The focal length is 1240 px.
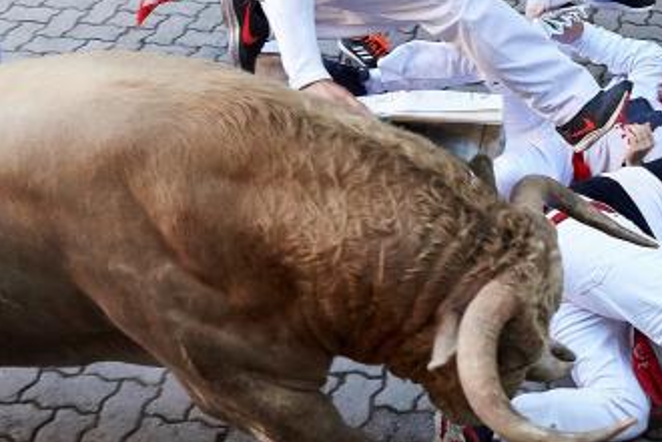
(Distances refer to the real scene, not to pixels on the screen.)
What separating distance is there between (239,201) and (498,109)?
2.15m

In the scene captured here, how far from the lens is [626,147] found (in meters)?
4.68

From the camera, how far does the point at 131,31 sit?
653cm

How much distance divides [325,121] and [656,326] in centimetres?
142

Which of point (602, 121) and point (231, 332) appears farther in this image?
point (602, 121)

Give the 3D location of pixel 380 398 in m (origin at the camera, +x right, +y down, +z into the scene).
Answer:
(0.17, 0.61, 4.39)

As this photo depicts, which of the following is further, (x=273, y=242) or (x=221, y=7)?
(x=221, y=7)

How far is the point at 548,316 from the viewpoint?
3155 mm

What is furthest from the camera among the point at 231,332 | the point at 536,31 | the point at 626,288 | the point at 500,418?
the point at 536,31

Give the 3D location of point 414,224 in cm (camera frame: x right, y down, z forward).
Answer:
(20, 1, 305)

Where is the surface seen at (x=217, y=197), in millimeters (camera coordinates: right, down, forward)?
(-282, -57, 3064)

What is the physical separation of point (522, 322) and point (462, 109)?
208 cm

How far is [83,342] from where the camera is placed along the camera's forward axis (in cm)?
365

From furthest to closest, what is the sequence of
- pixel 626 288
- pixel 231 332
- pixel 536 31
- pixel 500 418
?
pixel 536 31, pixel 626 288, pixel 231 332, pixel 500 418

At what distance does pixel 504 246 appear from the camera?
3.10m

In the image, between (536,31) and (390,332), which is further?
(536,31)

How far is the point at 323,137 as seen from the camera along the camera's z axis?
3.10m

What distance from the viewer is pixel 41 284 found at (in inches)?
133

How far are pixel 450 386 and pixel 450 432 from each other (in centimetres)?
60

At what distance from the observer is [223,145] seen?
121 inches

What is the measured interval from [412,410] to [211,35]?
2844mm

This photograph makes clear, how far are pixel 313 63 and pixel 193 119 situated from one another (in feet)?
3.41

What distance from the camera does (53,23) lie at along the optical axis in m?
6.67
